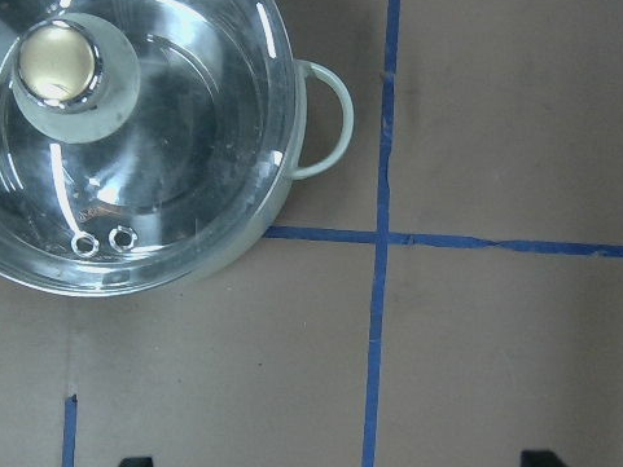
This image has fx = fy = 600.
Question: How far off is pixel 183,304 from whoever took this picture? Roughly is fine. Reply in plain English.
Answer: The camera sees pixel 183,304 at a depth of 48 centimetres.

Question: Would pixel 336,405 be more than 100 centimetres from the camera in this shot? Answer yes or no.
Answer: No.

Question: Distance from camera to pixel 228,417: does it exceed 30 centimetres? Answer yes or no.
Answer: Yes.

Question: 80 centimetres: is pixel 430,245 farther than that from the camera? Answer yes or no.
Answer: No.

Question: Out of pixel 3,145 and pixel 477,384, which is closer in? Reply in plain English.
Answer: Of pixel 3,145 and pixel 477,384, the camera is closer to pixel 3,145.

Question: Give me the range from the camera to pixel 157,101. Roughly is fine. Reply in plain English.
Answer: From where the picture was taken, pixel 157,101 is about 41 centimetres away.

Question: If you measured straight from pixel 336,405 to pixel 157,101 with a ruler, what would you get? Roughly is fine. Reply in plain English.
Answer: Pixel 336,405 and pixel 157,101 sit about 27 centimetres from each other.

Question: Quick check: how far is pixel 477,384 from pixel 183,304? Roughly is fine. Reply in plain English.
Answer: Pixel 477,384 and pixel 183,304 are 25 centimetres apart.

